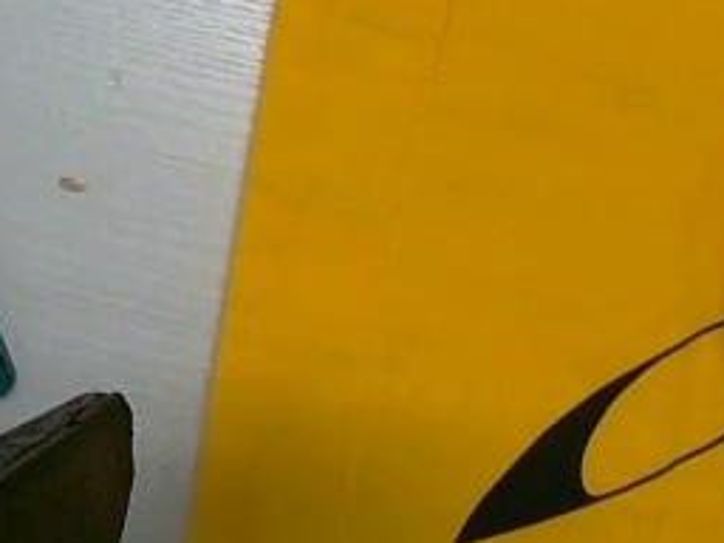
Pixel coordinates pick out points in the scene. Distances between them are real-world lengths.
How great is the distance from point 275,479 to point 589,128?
0.129 m

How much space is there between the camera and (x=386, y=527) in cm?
30.8

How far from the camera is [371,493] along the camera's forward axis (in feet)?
1.006

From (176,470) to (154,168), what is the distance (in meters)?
0.081

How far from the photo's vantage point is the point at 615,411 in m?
0.310

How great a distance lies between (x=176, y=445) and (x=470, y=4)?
142mm

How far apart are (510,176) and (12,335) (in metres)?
0.138

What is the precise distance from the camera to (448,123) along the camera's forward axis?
301mm

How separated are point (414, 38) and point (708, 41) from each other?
0.083 meters

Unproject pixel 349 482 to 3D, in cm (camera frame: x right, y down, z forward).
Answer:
(-0.3, 5.8, 30.6)

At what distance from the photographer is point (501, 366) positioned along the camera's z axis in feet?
1.007

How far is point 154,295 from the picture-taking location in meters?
0.300

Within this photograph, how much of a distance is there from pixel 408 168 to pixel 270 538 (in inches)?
4.24

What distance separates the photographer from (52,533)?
128 mm

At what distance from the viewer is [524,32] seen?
30.0 centimetres

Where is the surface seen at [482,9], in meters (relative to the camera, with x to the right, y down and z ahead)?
(0.033, -0.070, 0.299)

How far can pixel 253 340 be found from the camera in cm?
30.2

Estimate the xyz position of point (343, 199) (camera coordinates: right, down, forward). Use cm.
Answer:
(-0.4, -1.9, 30.0)
